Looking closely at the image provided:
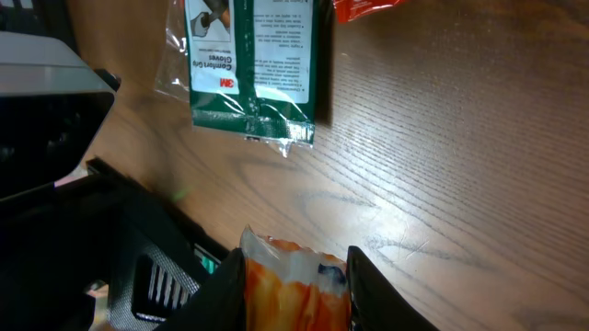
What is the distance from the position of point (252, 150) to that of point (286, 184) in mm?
58

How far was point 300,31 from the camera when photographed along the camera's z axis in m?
0.239

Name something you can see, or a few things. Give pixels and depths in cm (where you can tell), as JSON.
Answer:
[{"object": "orange-and-clear plastic snack packet", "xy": [290, 294]}, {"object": "flat green glove package", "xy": [258, 63], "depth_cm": 26.4}]

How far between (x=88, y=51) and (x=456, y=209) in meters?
0.547

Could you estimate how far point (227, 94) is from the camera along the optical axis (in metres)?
0.290

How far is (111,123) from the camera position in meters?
0.508

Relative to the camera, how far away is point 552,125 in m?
0.201

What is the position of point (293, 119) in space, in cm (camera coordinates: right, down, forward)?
(0.1, -4.1, 27.5)

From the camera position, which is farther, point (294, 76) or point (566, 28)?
point (294, 76)

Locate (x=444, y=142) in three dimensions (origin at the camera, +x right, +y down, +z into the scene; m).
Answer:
(0.123, -0.017, 0.241)

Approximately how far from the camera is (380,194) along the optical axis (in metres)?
0.288

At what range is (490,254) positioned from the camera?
0.832 ft

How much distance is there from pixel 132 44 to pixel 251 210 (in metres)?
0.275

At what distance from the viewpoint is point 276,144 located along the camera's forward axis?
33.4 centimetres

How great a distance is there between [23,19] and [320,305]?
558 millimetres

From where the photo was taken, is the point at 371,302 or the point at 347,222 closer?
the point at 371,302

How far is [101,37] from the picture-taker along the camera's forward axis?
0.432 metres

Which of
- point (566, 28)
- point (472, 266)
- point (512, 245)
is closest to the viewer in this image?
point (566, 28)
